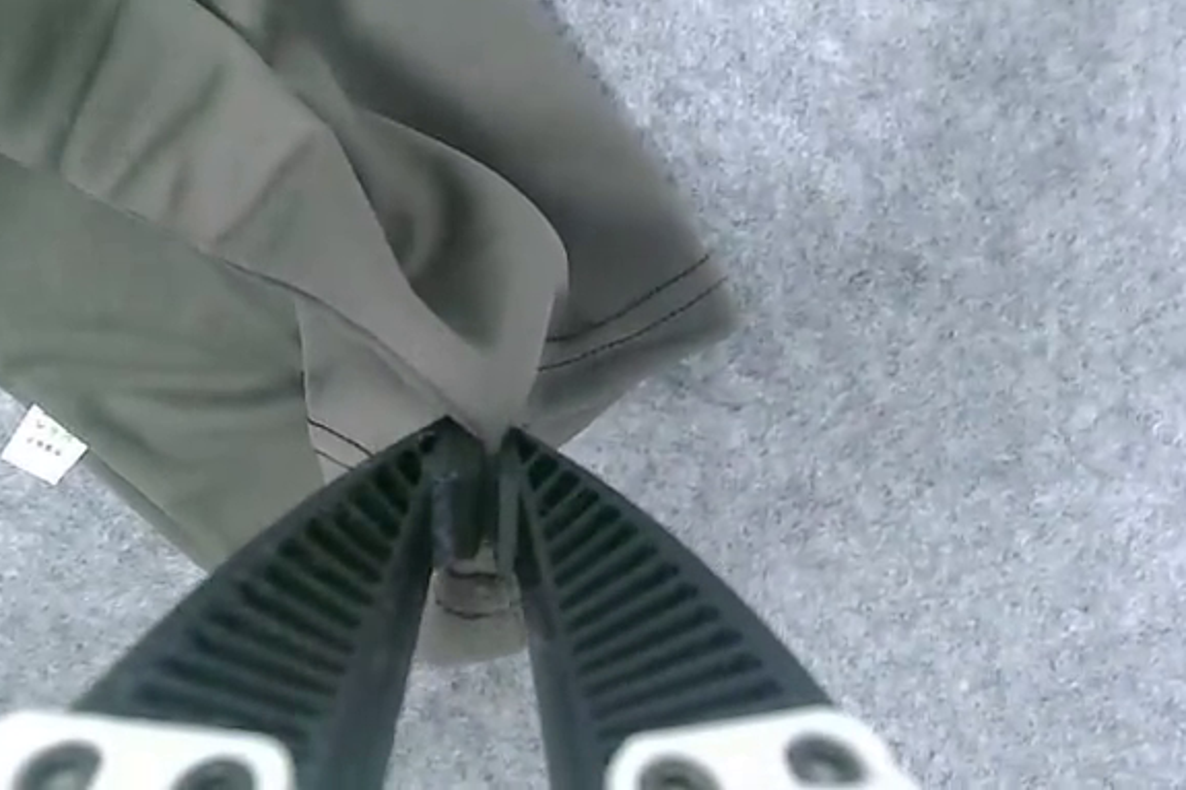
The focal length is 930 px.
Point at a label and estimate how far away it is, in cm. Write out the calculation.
Pixel: (42, 442)
Edge pixels: (15, 430), (72, 466)
Size in the image = sqrt((72 - 15)^2 + (466 - 430)^2) = 67 px
Real size: about 1.6 cm
Depth = focal length * real size / size in the image = 930 * 1.6 / 67 = 22.2 cm
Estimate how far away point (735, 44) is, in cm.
22.9
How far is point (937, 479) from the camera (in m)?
0.28
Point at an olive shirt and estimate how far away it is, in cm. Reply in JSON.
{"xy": [135, 172], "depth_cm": 19.1}
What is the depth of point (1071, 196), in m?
0.26
